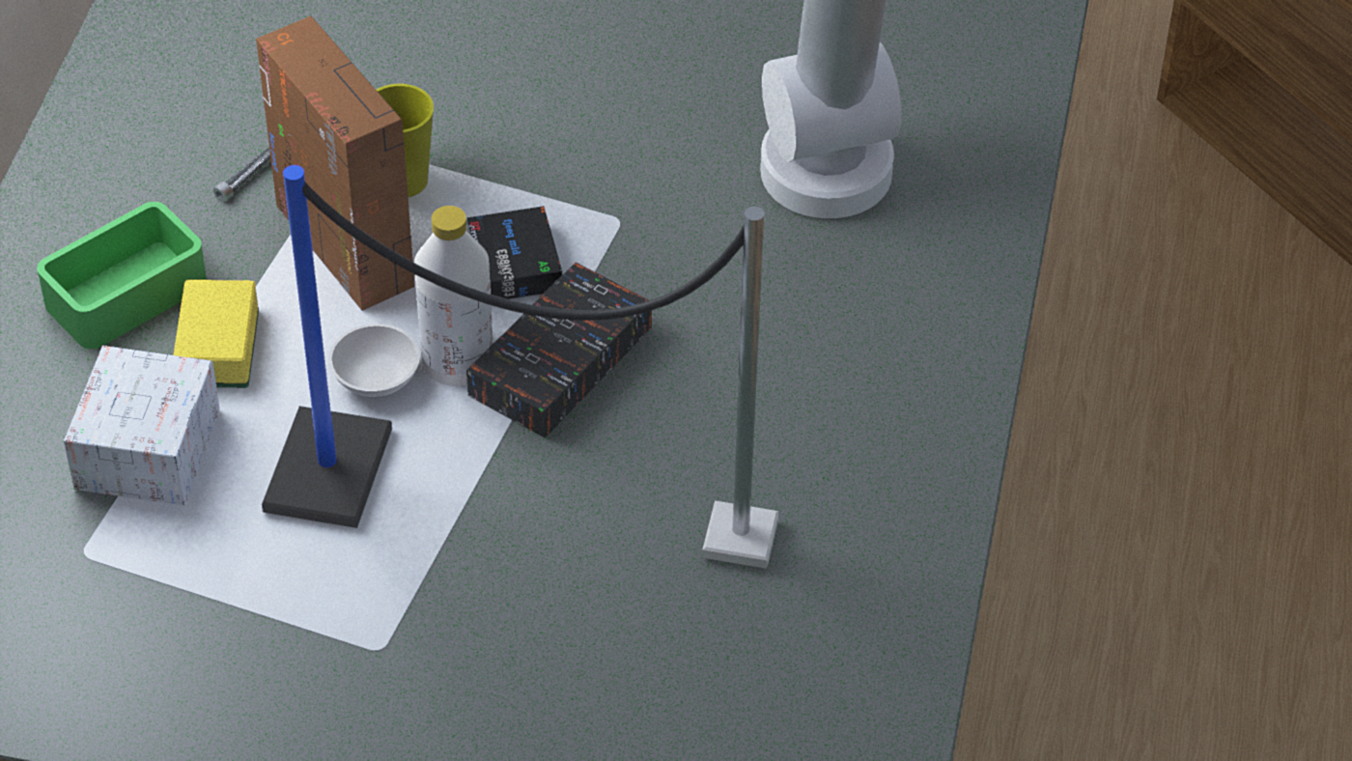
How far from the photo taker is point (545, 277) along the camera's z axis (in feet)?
9.167

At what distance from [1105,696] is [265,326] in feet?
4.068

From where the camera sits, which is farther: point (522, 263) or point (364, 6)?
point (364, 6)

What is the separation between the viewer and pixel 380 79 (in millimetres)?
3004

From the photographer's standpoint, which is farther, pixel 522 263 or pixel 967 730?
pixel 967 730

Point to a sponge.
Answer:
(219, 327)

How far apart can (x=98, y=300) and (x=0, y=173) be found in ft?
2.090

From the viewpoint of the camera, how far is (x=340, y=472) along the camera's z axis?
2.645 m

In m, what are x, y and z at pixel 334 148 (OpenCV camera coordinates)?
(-0.300, -0.204, 2.664)

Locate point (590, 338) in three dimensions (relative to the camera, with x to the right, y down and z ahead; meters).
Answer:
(-0.077, -0.038, 2.725)

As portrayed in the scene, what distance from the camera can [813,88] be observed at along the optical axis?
2788 mm

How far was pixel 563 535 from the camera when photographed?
2.621 metres

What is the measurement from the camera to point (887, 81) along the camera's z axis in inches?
110.64

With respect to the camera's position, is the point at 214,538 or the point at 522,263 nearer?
the point at 214,538

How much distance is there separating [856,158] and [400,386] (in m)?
0.497

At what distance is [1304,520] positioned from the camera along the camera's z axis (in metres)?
3.727

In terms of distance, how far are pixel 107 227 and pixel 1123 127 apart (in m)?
1.817

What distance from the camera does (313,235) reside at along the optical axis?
2.822 meters
